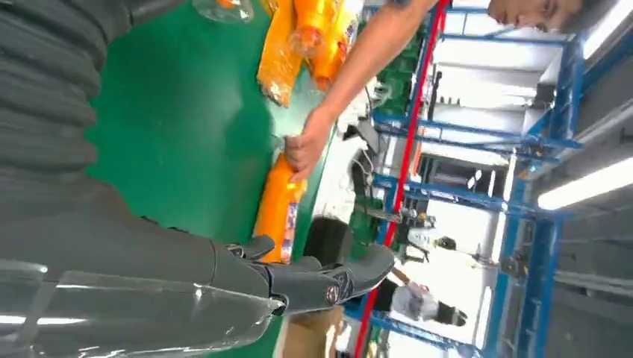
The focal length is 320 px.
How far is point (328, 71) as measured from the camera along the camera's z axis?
0.608 metres

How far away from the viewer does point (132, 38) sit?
0.951 feet

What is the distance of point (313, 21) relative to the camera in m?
0.513

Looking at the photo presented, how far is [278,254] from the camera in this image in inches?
21.48

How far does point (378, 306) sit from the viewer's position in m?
2.576

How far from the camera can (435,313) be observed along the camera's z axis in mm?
2399
